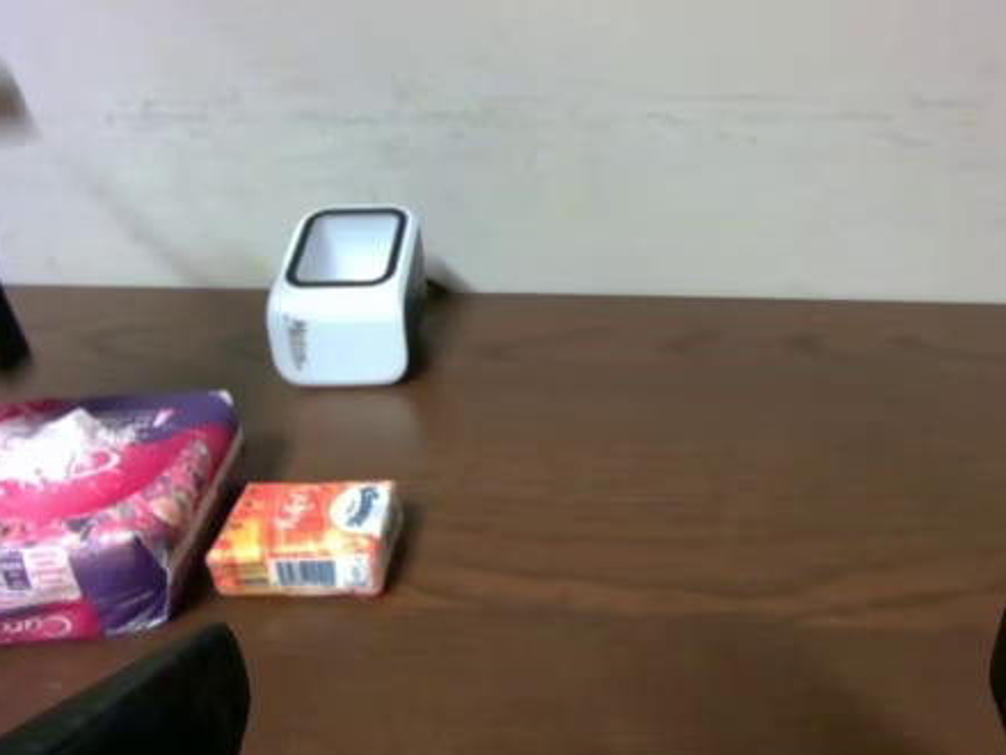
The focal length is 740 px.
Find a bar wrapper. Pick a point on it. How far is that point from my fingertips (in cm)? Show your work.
Where the fingertips would meet: at (602, 681), depth ~ 9.5 cm
Bar wrapper: at (302, 545), depth ~ 31.0 cm
Ahead = object depth - fingertip depth = 31.0 - 9.5 = 21.5 cm
Right of the fingertips ~ -12.6 cm
Down from the fingertips ~ 2.3 cm
Distance = sqrt(ahead**2 + right**2 + down**2) = sqrt(21.5**2 + (-12.6)**2 + 2.3**2) = 25.0 cm
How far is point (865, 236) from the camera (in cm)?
56.2
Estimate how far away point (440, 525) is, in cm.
36.8
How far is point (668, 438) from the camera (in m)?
0.43
